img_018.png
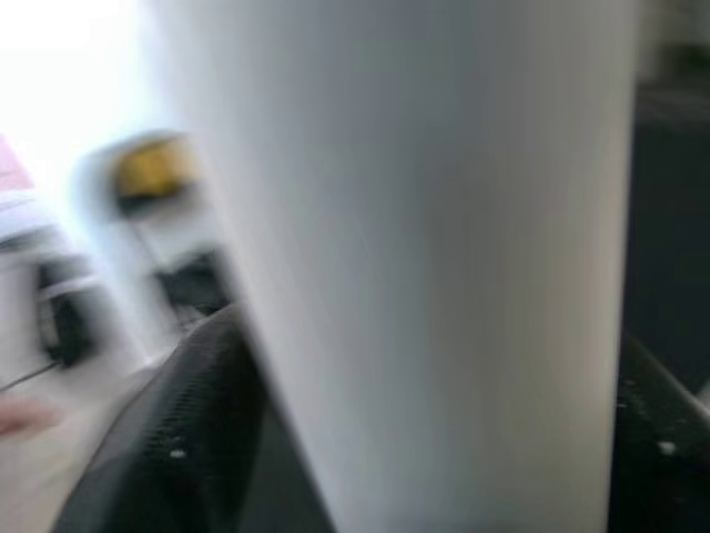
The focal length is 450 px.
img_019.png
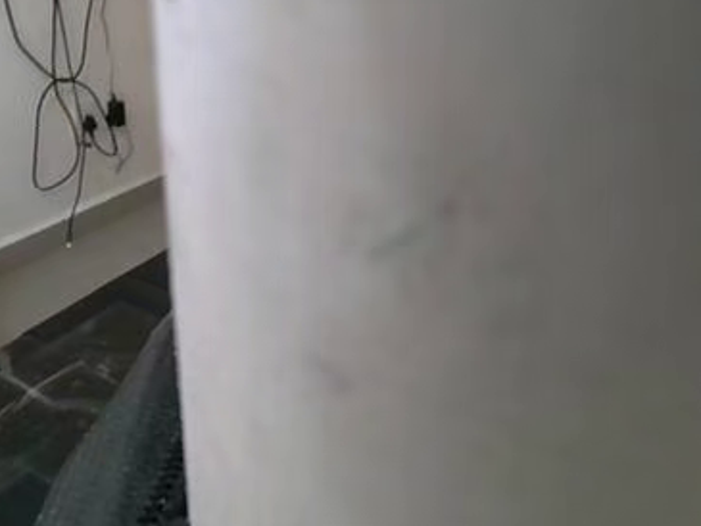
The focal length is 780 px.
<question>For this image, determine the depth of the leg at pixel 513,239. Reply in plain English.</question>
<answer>The range from the camera to the leg at pixel 513,239 is 5.1 cm.</answer>
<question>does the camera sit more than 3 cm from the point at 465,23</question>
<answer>Yep</answer>
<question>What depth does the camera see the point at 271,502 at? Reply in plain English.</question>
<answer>The point at 271,502 has a depth from the camera of 6.1 cm.</answer>
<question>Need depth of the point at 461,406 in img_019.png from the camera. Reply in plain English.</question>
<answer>The estimated depth of the point at 461,406 in img_019.png from the camera is 5.5 cm.</answer>
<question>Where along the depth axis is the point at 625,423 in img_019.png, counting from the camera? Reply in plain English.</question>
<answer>The image puts the point at 625,423 in img_019.png at a depth of 5.8 cm.</answer>
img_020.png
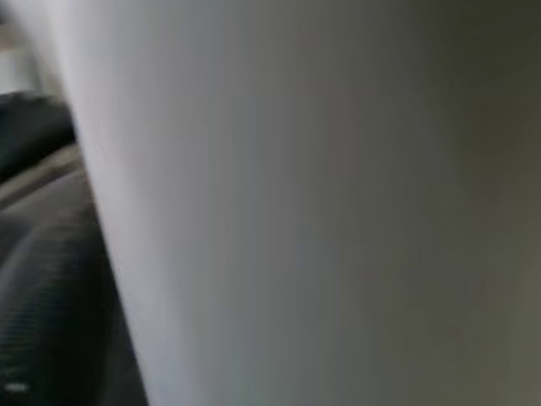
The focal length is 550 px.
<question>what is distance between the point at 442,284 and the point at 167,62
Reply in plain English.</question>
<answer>The point at 442,284 and the point at 167,62 are 4.8 cm apart.</answer>
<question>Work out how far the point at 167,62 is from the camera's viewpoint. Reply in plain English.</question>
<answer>From where the picture was taken, the point at 167,62 is about 7.9 cm away.</answer>
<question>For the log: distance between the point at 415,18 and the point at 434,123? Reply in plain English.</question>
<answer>The actual distance between the point at 415,18 and the point at 434,123 is close to 1.2 cm.</answer>
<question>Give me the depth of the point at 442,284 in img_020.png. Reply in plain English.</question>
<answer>Looking through the camera, the point at 442,284 in img_020.png is about 6.7 cm away.</answer>
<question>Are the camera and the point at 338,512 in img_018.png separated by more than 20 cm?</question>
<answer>Nope</answer>
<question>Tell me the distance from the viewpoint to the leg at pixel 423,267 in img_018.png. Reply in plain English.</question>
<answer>The distance between the lens and the leg at pixel 423,267 in img_018.png is 5.3 cm.</answer>
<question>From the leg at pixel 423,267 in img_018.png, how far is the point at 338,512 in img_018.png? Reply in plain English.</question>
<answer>As the crow flies, the leg at pixel 423,267 in img_018.png to the point at 338,512 in img_018.png is 4.2 cm.</answer>
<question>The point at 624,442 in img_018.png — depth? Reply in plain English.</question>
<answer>The point at 624,442 in img_018.png is at a depth of 6.1 cm.</answer>
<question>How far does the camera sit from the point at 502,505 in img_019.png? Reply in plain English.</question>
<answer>Judging by eye, the point at 502,505 in img_019.png is 5.8 cm from the camera.</answer>
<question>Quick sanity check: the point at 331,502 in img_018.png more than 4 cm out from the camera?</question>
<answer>Yep</answer>
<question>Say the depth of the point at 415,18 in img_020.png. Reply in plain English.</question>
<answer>The depth of the point at 415,18 in img_020.png is 6.2 cm.</answer>
